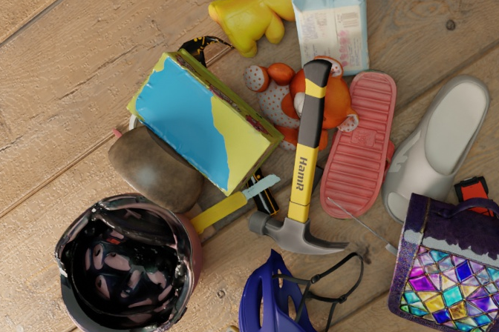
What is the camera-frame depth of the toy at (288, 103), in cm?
107.1
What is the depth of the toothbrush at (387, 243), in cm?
110.7
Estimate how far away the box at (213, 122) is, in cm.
107.5
